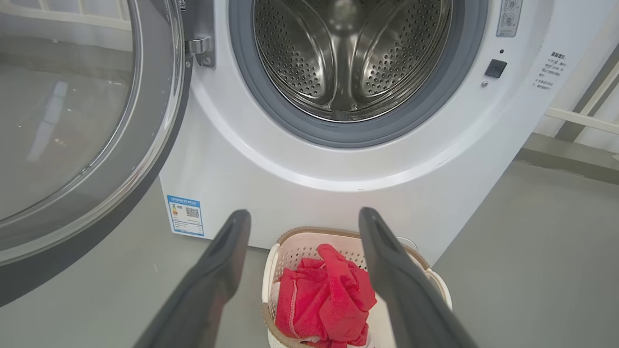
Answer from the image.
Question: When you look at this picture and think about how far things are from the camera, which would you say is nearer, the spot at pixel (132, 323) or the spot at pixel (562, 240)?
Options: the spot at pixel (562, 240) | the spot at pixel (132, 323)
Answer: the spot at pixel (132, 323)

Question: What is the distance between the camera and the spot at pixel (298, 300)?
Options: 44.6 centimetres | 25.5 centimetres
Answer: 44.6 centimetres

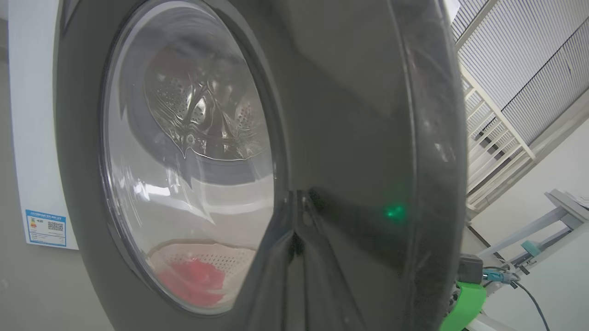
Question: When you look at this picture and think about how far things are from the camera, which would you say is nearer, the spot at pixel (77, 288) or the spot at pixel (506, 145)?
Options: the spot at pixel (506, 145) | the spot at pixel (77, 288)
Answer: the spot at pixel (77, 288)

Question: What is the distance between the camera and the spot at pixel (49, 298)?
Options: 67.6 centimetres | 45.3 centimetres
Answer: 45.3 centimetres

